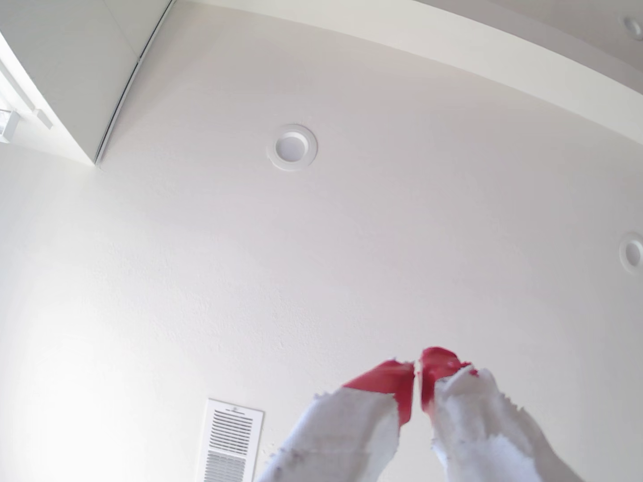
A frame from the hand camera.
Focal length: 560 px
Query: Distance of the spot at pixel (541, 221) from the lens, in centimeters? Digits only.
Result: 93.2
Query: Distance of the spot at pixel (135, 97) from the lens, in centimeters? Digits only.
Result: 94.5
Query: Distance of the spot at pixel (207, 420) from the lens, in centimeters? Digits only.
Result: 83.4
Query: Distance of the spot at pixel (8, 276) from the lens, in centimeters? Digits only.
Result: 86.9
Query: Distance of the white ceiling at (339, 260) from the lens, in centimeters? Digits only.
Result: 89.9
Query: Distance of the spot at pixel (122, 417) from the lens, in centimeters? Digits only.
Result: 82.6
